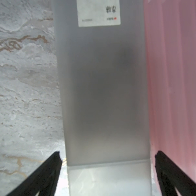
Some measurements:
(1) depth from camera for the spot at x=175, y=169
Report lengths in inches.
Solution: About 3 in.
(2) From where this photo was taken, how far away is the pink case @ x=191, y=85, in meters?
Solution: About 0.10 m.
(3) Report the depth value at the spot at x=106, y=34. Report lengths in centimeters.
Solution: About 9 cm.
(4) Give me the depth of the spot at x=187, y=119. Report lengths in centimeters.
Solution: About 11 cm.
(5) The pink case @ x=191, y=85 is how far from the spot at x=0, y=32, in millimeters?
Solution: About 193 mm.
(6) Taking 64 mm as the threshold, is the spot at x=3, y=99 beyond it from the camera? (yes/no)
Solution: Yes.
